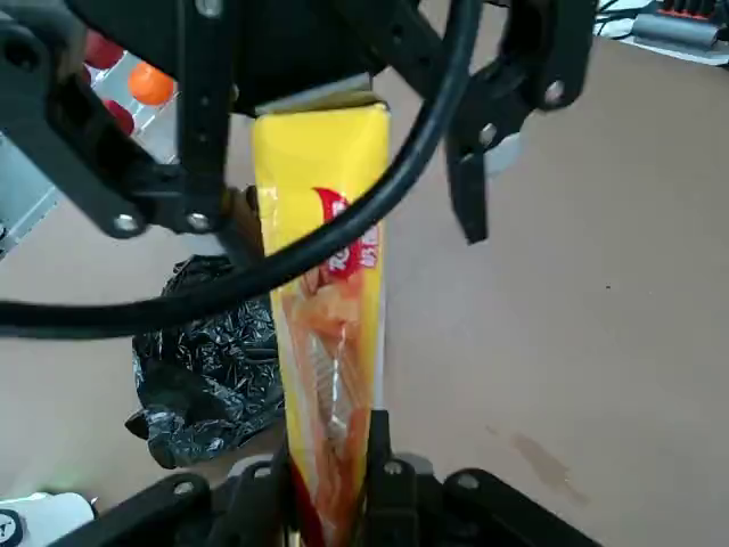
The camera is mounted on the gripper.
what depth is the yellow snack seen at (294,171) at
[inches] 3.9in
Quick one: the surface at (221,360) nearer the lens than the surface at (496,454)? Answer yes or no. No
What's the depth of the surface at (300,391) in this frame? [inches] 4.1in
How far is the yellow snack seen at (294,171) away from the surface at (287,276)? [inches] 1.0in
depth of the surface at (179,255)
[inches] 29.0in
